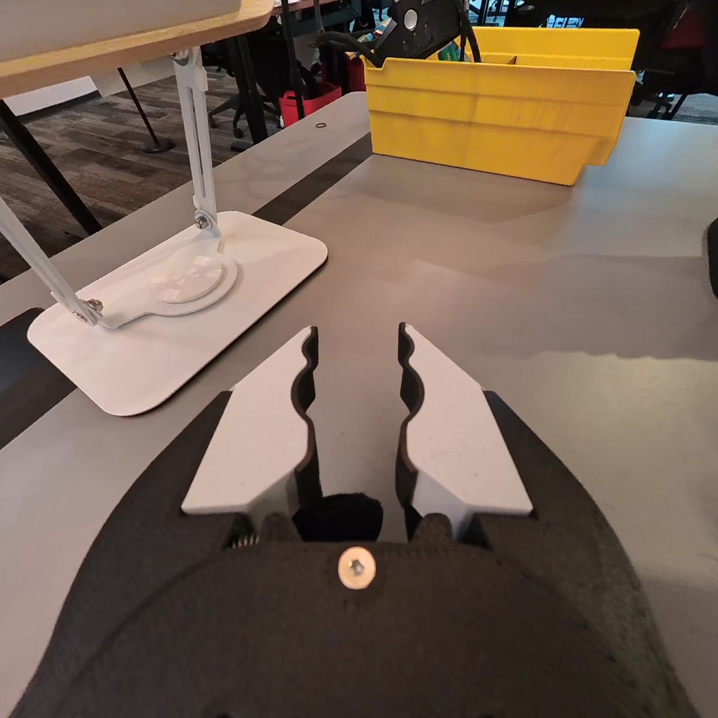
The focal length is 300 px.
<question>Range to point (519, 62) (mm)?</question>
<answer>approx. 428 millimetres</answer>
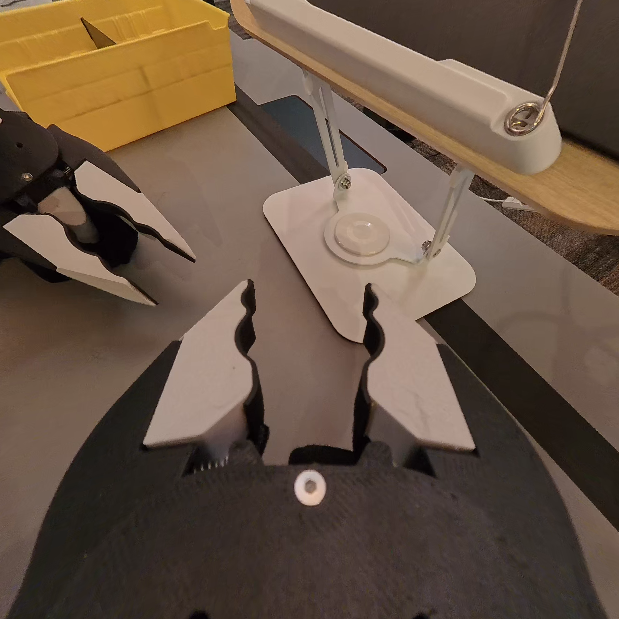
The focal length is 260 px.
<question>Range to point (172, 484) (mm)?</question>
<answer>approx. 50 millimetres</answer>
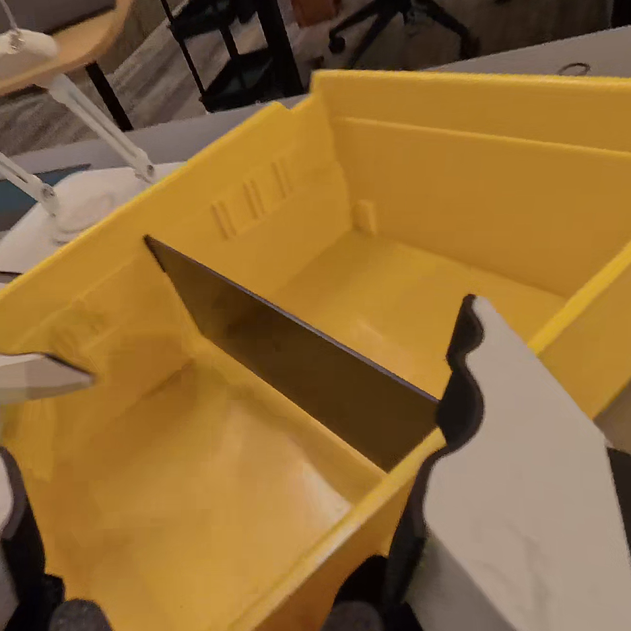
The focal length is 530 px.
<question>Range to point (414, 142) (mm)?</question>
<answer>approx. 295 millimetres</answer>
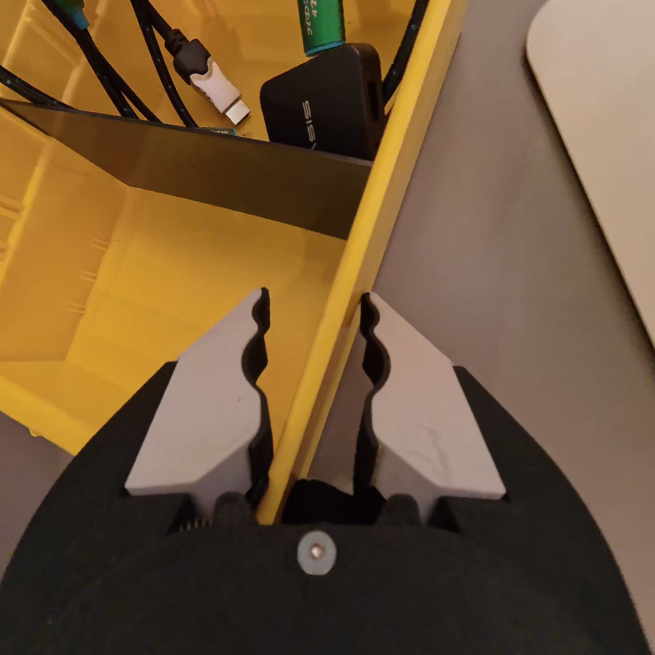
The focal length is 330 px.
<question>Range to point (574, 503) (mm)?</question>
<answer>approx. 62 millimetres</answer>
